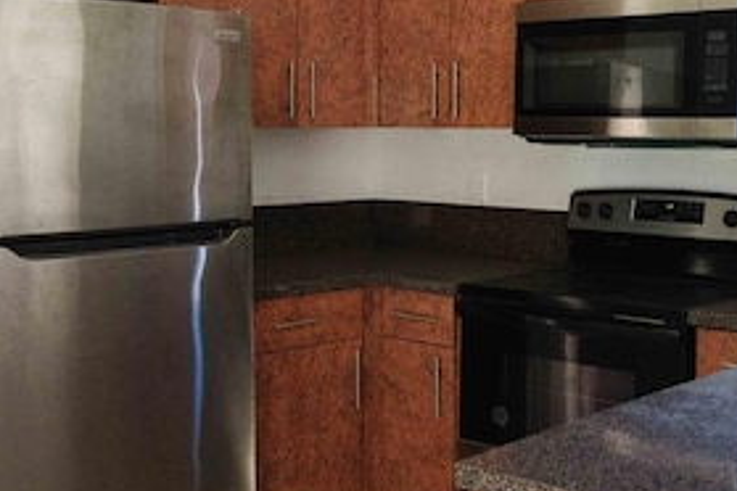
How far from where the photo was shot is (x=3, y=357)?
8.35 ft

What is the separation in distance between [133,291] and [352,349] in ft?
3.11

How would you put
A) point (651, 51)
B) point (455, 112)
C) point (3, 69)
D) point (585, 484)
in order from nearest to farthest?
point (585, 484) < point (3, 69) < point (651, 51) < point (455, 112)

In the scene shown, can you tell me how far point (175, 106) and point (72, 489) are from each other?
93cm

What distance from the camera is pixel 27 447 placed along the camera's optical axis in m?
2.60

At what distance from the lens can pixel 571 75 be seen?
10.5 feet

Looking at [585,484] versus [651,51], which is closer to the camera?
[585,484]

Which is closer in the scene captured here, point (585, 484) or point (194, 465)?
point (585, 484)

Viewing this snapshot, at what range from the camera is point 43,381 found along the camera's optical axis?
261 cm

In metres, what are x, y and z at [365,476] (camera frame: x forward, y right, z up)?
(3.59, 0.00, -0.72)

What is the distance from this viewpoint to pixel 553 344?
10.2 feet

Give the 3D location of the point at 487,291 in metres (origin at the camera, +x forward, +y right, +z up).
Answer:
(3.22, 0.34, -0.13)

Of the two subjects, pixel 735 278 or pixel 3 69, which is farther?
pixel 735 278

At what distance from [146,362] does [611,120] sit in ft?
4.65

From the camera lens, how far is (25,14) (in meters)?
2.51

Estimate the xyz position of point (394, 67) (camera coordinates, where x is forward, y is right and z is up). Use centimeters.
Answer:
(379, 9, 61)

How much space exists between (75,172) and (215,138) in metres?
0.40

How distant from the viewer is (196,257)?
9.35 ft

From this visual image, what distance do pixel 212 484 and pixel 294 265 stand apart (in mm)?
979

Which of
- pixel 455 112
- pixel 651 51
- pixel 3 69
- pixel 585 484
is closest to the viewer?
pixel 585 484

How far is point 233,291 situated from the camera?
116 inches

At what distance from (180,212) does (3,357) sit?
0.54 meters

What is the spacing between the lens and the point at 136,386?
2.77 meters
